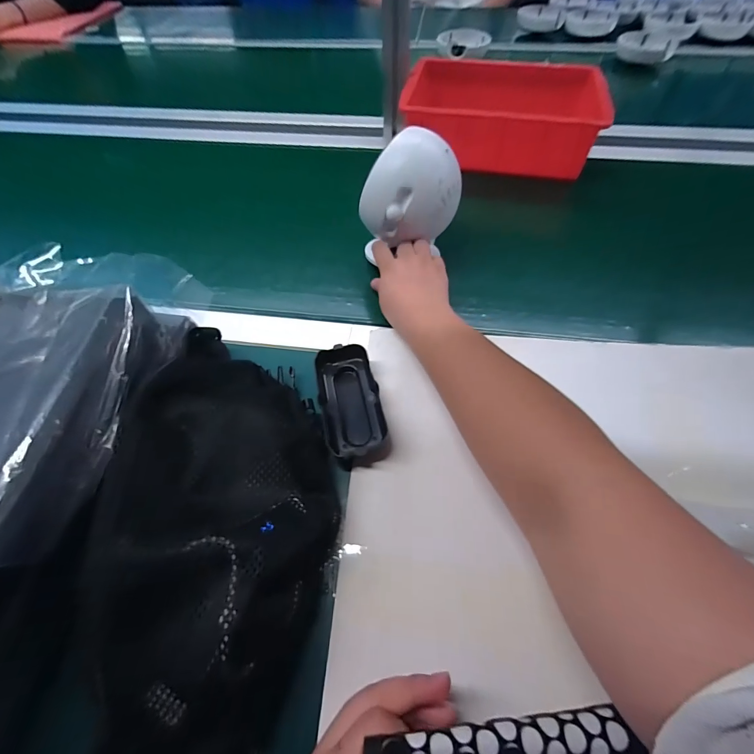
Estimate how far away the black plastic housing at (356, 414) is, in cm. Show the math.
Edge pixels: (336, 345), (363, 462)
Actual size ≈ 10.9 cm
Apparent size = √((363 − 336)² + (462 − 345)²) = 120 px
Focal length ≈ 350 px
Distance from the camera = focal length × actual size / apparent size = 350 × 10.9 / 120 = 31.8 cm
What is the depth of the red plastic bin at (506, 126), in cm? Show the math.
Edge pixels: (398, 108), (613, 121)
Actual size ≈ 34.1 cm
Apparent size = √((613 − 398)² + (121 − 108)²) = 215 px
Distance from the camera = focal length × actual size / apparent size = 350 × 34.1 / 215 = 55.5 cm
